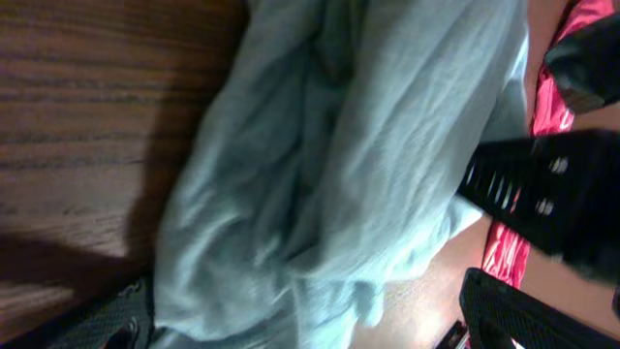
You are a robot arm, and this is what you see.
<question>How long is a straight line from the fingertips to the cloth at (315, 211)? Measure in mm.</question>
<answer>26 millimetres.</answer>
